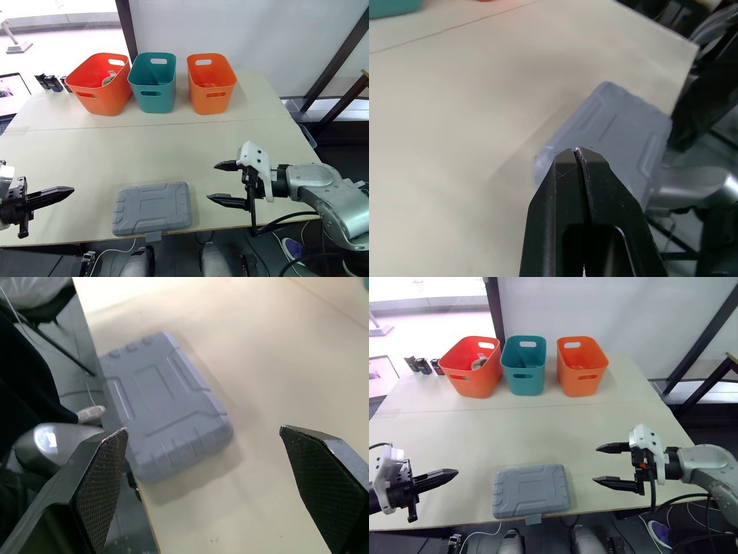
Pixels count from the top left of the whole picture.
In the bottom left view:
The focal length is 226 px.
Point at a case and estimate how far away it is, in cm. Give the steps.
Location: (161, 403)
Endpoints: (120, 421), (207, 386)
Span in the image = sqrt((207 - 120)**2 + (421 - 386)**2) = 94 px
True span ~ 10.9 cm
Depth = focal length * true span / span in the image = 226 * 10.9 / 94 = 26.2 cm
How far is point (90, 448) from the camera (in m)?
0.072
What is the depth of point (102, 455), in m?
0.072
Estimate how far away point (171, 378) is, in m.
0.280
